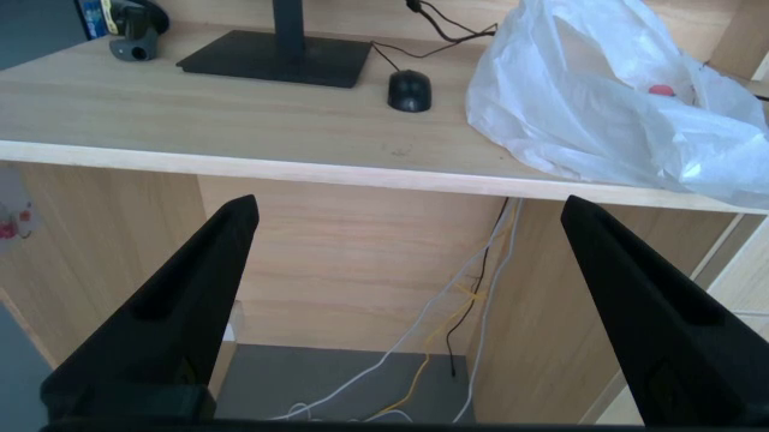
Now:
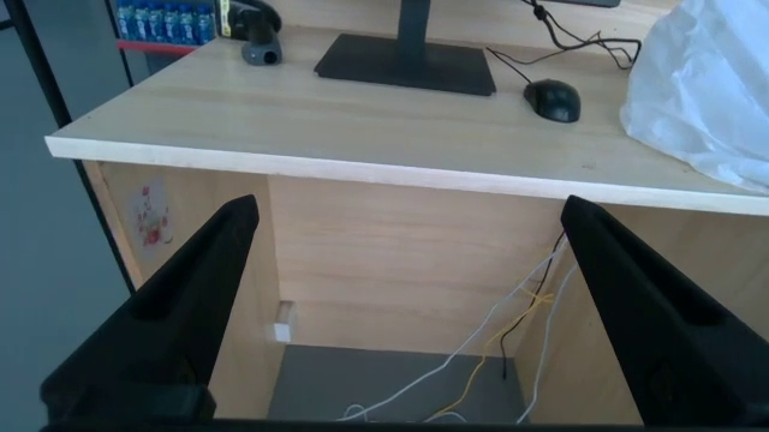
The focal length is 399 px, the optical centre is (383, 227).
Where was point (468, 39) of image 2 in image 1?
[373, 34]
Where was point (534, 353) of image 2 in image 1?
[477, 350]
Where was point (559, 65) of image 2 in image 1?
[447, 57]
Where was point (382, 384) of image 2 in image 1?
[328, 382]
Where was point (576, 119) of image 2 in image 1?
[426, 108]
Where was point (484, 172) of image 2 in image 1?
[280, 159]
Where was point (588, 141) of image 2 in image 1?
[421, 129]
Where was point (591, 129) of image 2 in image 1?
[438, 118]
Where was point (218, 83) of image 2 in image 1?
[70, 78]
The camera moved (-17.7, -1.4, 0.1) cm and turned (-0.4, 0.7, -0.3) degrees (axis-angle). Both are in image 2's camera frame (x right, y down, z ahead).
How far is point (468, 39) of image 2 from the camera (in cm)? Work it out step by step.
In image 1: (373, 34)
Lens distortion: small
With the camera's turn undone = (373, 34) rotated by (0.4, -0.7, 0.3) degrees = (369, 30)
Shift in x = 369 − 468 = -99 px
Pixels from centre = 369 − 383 = -14 px
Depth = (focal length × move right − pixels from centre × move ahead) ÷ shift = (399 × (-17.7) − (-14) × 0.1) ÷ (-99) = (-7062.3 − (-1.4)) ÷ (-99) = -7060.9 ÷ (-99) = 71.3 cm
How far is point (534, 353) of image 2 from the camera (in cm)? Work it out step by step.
In image 1: (477, 350)
Lens distortion: small
With the camera's turn undone = (477, 350) rotated by (0.4, -0.7, 0.3) degrees = (471, 347)
Shift in x = 471 − 534 = -63 px
Pixels from centre = 471 − 383 = 88 px
Depth = (focal length × move right − pixels from centre × move ahead) ÷ shift = (399 × (-17.7) − 88 × 0.1) ÷ (-63) = (-7062.3 − 8.8) ÷ (-63) = -7071.1 ÷ (-63) = 112.2 cm
